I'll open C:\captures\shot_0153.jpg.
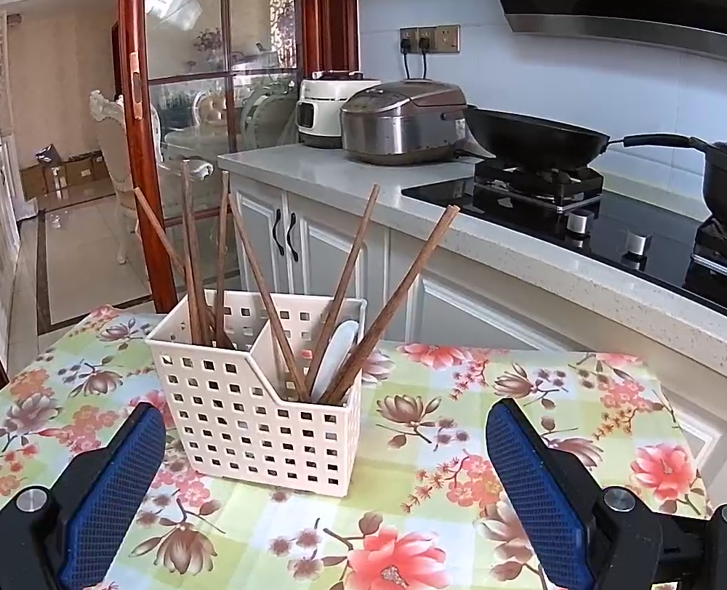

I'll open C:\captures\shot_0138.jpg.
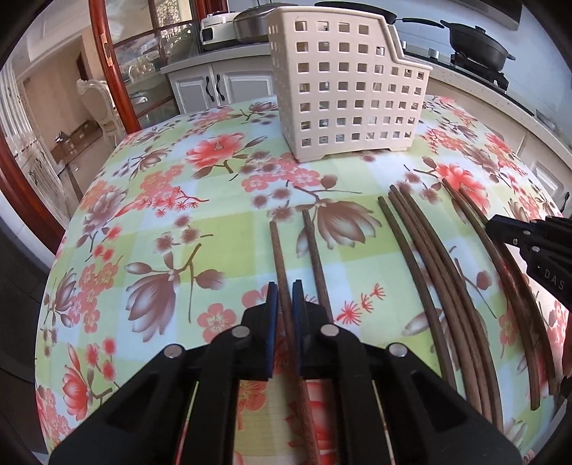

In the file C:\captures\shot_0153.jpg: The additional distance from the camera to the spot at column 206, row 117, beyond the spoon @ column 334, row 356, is 109cm.
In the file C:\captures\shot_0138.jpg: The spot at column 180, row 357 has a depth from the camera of 6cm.
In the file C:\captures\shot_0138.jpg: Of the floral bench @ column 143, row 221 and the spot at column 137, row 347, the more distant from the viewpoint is the floral bench @ column 143, row 221.
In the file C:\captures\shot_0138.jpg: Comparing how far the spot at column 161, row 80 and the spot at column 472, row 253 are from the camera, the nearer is the spot at column 472, row 253.
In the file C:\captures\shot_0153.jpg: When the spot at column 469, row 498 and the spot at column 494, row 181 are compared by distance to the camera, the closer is the spot at column 469, row 498.
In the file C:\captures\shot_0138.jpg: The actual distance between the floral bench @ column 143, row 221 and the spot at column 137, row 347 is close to 12cm.
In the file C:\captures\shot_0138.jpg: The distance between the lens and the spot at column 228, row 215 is 18cm.
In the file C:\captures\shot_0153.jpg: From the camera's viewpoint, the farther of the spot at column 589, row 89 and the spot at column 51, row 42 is the spot at column 51, row 42.
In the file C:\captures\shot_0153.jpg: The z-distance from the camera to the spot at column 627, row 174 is 95cm.
